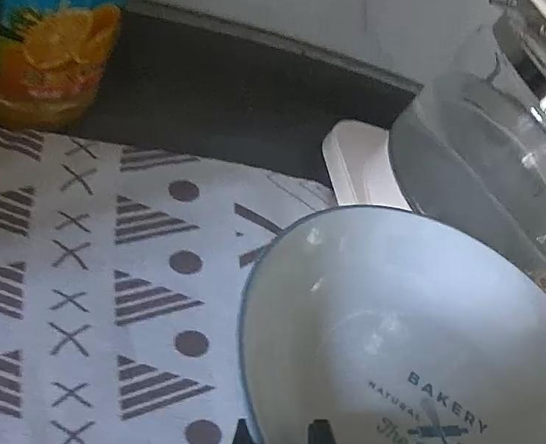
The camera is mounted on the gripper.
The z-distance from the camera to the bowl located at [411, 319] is 21.2 centimetres.
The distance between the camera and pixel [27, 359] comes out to 22.0 centimetres.
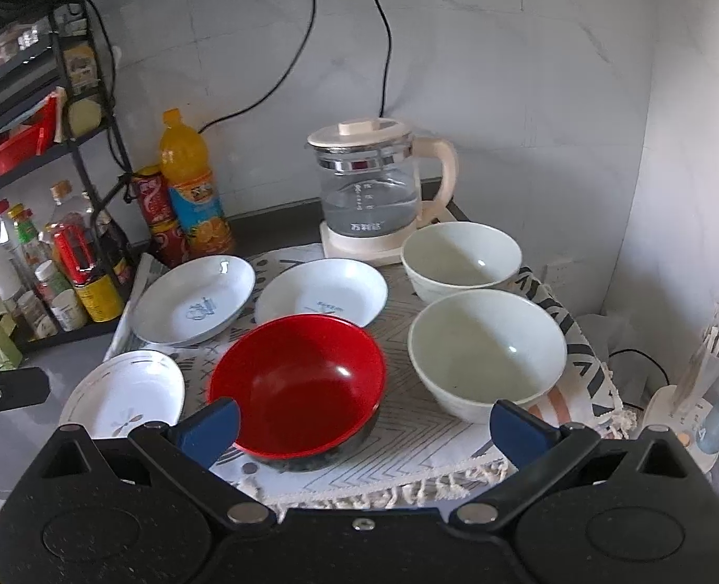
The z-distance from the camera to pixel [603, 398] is 35.7 centimetres.
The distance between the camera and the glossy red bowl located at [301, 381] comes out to 40.2 centimetres.
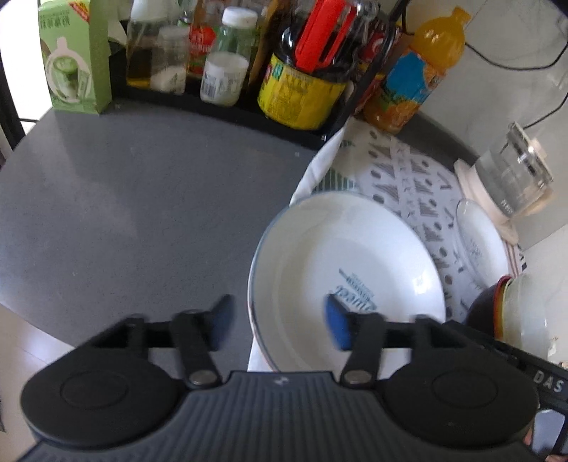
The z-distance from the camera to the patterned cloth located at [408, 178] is 39.0 centimetres.
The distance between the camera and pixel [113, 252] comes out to 20.4 centimetres.
